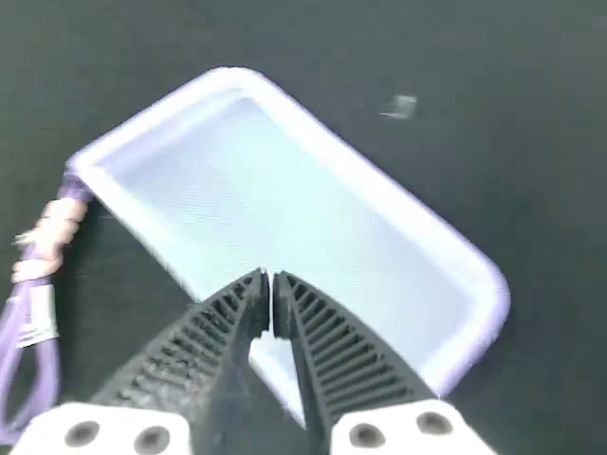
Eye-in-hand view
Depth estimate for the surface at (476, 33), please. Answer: 0.286 metres
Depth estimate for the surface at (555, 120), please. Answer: 0.266 metres
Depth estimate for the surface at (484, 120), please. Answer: 0.268 metres
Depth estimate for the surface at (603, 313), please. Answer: 0.234 metres
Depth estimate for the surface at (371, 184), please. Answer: 0.257 metres
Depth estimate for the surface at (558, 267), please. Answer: 0.241 metres
